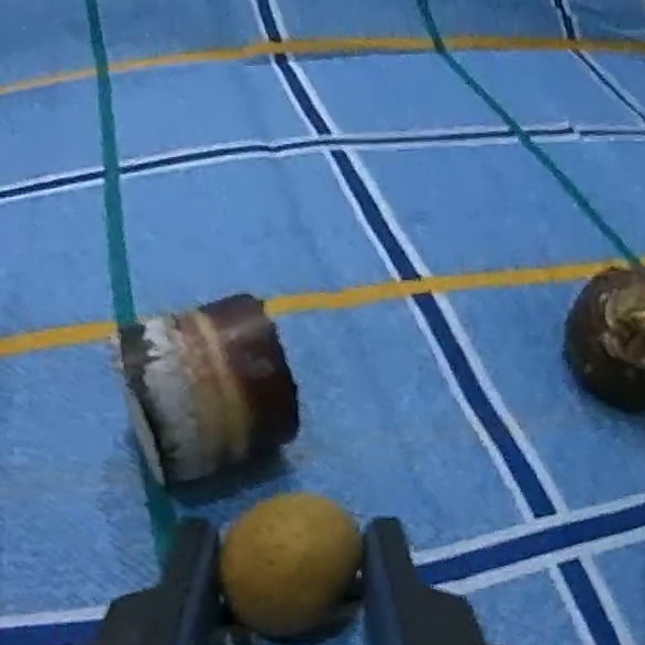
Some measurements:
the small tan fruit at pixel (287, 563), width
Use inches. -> 0.9 inches
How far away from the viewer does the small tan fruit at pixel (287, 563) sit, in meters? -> 0.108 meters
